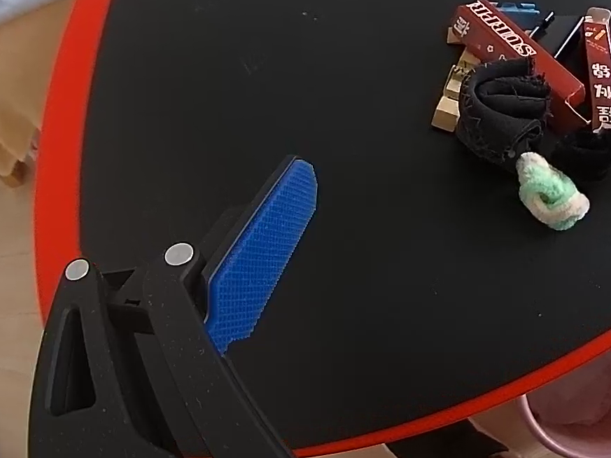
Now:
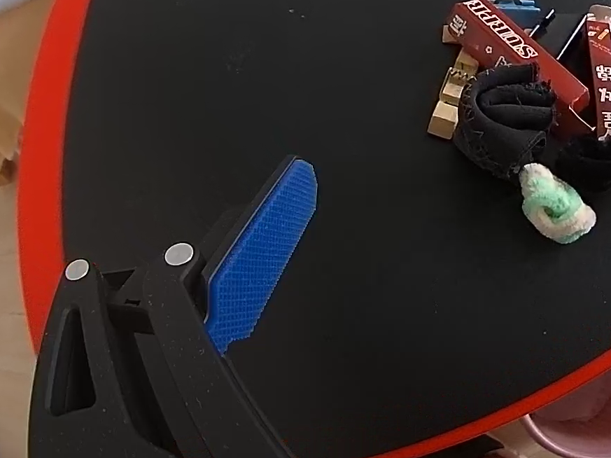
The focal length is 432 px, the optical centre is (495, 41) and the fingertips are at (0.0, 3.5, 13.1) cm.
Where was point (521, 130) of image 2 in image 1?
[517, 118]
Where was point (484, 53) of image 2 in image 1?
[485, 52]
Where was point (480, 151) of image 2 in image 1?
[480, 140]
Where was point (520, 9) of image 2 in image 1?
[521, 11]
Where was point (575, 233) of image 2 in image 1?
[569, 218]
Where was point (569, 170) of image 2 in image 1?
[565, 160]
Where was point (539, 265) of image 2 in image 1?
[535, 251]
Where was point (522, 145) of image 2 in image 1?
[516, 131]
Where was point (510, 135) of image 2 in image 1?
[506, 123]
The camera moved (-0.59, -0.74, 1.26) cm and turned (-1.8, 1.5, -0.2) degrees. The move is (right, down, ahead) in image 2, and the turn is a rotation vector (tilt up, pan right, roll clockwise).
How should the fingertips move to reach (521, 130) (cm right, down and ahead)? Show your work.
Match in image 1: (517, 118)
Lens distortion: small
Without the rotation = (517, 118) rotated by (1.8, -1.5, 0.2) degrees = (505, 104)
Parallax in y = 104 - 130 = -26 px
Pixels from centre = 104 - 41 = 63 px
Depth = (focal length * move down - pixels from centre * move ahead) / parallax = (432 * (-0.74) - 63 * 1.26) / (-26) = (-319.68 - 79.38) / (-26) = -399.06 / (-26) = 15.3 cm
Right of the camera = (x - centre x) * depth / focal length = (521 - 495) * 15.3 / 432 = 0.9 cm
Down from the camera = (y - centre y) * depth / focal length = (130 - 41) * 15.3 / 432 = 3.2 cm
From the fingertips = (right, down, depth) - fingertips = (0.9, 3.2, 15.3) - (0.0, 3.5, 13.1) = (0.9, -0.3, 2.2) cm
Between the fingers? no
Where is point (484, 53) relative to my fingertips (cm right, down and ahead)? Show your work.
Match in image 1: (485, 52)
Lens distortion: small
Without the rotation = (485, 52) rotated by (1.8, -1.5, 0.2) degrees = (474, 38)
Parallax in y = 38 - 53 = -15 px
Pixels from centre = 38 - 41 = -3 px
Depth = (focal length * move down - pixels from centre * move ahead) / parallax = (432 * (-0.74) - (-3) * 1.26) / (-15) = (-319.68 - (-3.78)) / (-15) = -315.9 / (-15) = 21.1 cm
Right of the camera = (x - centre x) * depth / focal length = (484 - 495) * 21.1 / 432 = -0.5 cm
Down from the camera = (y - centre y) * depth / focal length = (53 - 41) * 21.1 / 432 = 0.6 cm
From the fingertips = (right, down, depth) - fingertips = (-0.5, 0.6, 21.1) - (0.0, 3.5, 13.1) = (-0.5, -2.9, 8.0) cm
Between the fingers? no
